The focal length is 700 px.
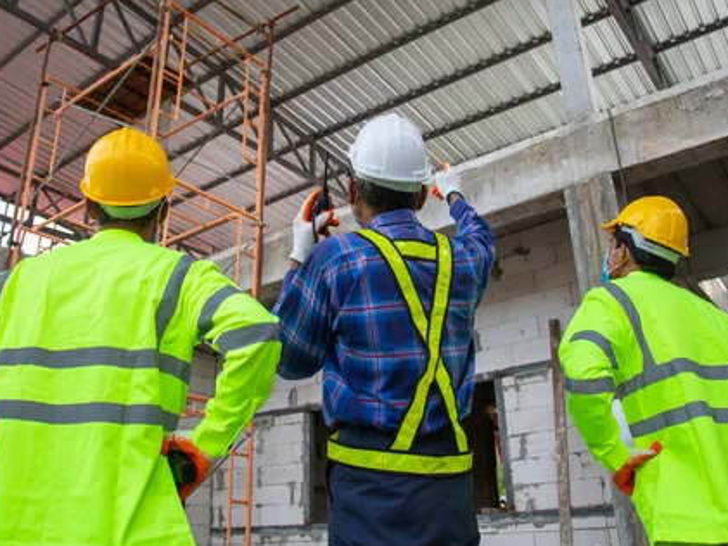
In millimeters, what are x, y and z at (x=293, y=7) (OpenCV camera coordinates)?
(-1032, -3863, 10099)

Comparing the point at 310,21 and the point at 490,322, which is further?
the point at 310,21

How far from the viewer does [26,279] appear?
1800 mm

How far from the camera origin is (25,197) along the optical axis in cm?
838

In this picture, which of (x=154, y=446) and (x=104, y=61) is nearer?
(x=154, y=446)

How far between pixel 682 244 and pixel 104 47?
38.8 feet

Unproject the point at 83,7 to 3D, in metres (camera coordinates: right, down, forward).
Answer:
(-4.68, -4.44, 11.58)

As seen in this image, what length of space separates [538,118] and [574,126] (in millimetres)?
7011

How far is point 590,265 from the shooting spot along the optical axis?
17.5ft

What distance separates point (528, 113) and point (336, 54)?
3.58 metres

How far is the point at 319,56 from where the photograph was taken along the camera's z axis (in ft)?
38.6

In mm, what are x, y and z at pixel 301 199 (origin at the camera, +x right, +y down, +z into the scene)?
(-1392, -1646, 15668)

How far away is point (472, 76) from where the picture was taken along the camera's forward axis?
11.8 metres

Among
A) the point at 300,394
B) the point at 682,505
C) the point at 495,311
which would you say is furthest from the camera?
the point at 300,394

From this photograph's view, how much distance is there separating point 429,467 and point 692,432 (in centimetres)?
102

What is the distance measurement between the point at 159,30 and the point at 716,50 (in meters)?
8.53

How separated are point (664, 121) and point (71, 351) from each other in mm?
4994

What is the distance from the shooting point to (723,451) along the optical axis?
2292 mm

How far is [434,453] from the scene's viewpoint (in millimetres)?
1794

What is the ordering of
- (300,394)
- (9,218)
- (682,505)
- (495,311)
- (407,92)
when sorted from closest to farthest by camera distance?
(682,505) < (495,311) < (300,394) < (407,92) < (9,218)

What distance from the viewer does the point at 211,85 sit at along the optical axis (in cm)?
1326

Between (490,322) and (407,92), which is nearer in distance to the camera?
(490,322)

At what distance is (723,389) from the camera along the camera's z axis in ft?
7.93
